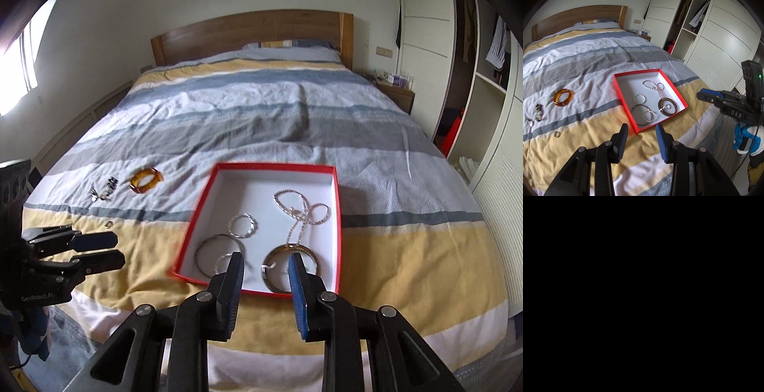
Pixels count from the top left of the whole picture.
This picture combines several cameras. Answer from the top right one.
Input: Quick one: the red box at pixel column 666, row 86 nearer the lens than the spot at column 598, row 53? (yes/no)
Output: Yes.
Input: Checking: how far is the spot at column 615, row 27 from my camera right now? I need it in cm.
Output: 105 centimeters.
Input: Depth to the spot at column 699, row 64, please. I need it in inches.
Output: 40 inches.
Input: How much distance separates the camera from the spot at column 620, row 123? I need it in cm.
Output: 24 centimeters.
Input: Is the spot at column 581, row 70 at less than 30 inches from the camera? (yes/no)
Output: Yes.
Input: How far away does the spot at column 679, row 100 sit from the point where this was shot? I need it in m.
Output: 0.34 meters.
